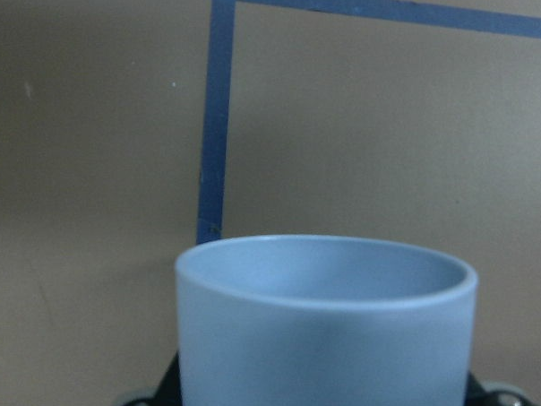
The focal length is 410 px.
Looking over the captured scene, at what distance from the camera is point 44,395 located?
161mm

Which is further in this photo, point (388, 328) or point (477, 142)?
point (477, 142)

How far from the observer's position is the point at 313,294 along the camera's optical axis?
0.154 m

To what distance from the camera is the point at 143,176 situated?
6.51 inches

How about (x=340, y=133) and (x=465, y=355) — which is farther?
(x=340, y=133)

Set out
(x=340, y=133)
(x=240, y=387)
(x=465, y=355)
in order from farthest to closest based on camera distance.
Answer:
(x=340, y=133) → (x=465, y=355) → (x=240, y=387)

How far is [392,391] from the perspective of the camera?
0.304 ft

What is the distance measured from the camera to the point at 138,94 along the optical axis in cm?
16.6

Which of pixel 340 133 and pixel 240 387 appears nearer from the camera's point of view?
pixel 240 387

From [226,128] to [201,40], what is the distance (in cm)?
3.7

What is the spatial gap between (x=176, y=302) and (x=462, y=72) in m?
0.152

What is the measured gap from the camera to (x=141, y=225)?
0.540 ft

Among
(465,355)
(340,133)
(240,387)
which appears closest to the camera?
(240,387)

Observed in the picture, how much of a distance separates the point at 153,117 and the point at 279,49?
58mm

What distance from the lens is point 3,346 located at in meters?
0.160

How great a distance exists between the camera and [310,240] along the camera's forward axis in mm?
164

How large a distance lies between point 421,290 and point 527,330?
57 mm

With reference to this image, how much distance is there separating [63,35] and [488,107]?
177mm

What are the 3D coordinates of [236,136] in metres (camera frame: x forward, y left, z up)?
(0.168, 0.014, 0.027)

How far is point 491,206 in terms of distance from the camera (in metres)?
0.173

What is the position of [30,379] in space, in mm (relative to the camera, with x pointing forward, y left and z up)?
(160, 92, -68)

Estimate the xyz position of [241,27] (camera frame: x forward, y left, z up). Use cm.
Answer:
(16.9, 1.2, 7.2)

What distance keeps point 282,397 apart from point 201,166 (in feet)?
0.334
